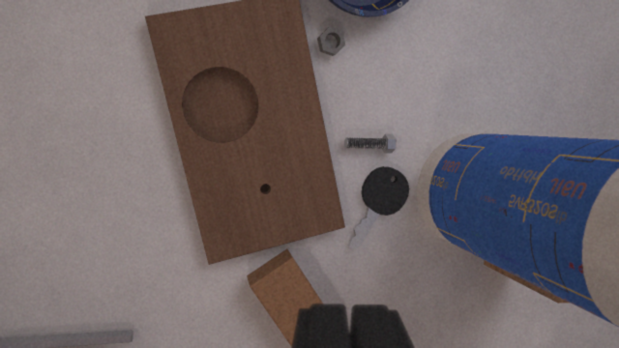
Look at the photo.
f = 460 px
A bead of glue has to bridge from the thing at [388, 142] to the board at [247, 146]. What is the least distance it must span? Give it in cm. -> 1.0
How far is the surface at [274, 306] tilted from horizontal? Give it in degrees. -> 0
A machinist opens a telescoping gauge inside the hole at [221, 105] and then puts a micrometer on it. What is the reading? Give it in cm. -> 3.8
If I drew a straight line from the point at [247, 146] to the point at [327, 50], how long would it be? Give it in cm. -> 6.6
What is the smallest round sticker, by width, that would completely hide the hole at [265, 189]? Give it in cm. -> 0.6
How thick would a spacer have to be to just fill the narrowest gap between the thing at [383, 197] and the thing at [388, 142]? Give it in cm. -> 0.8
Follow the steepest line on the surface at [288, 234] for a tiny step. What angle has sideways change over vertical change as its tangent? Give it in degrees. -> 90
